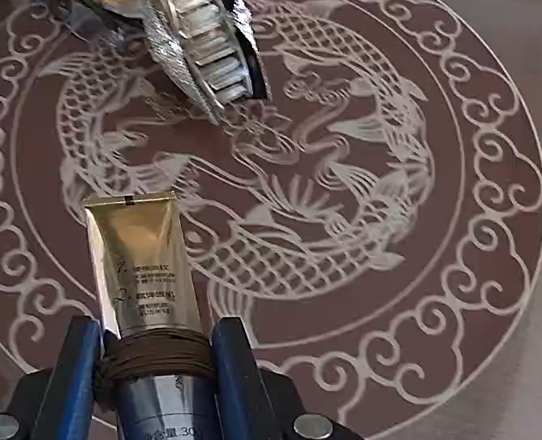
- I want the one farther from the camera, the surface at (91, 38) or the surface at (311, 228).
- the surface at (91, 38)
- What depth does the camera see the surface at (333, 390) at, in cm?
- roughly 22.1 centimeters
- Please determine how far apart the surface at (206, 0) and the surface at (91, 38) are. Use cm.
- roughly 10.4 centimeters
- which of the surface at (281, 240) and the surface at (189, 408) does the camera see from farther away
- the surface at (281, 240)
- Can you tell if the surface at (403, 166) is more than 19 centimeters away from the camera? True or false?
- true
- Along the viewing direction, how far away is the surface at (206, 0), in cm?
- roughly 23.4 centimeters
